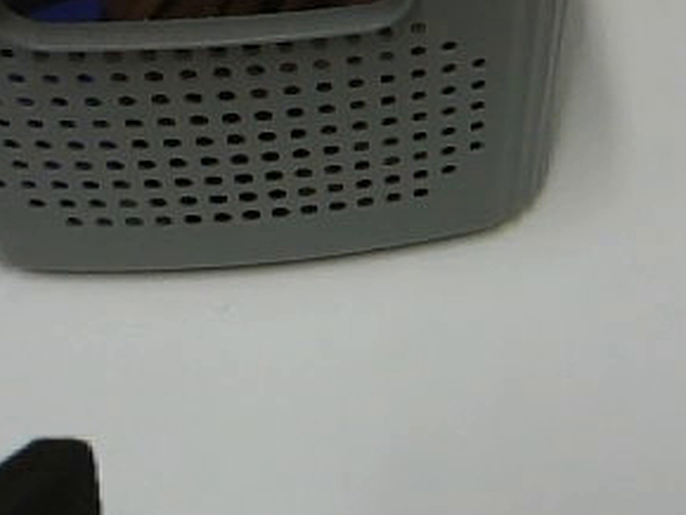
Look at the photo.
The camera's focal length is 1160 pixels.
From the viewpoint of this photo, the grey basket located at [251, 53] is 36 cm away.
The spot at [65, 362] and the spot at [166, 114] differ in depth, and the closer of them is the spot at [166, 114].
The range from the camera to the spot at [436, 133] is 40 cm.
As the crow flies, the grey basket located at [251, 53] to the spot at [166, 114] is 4 cm.
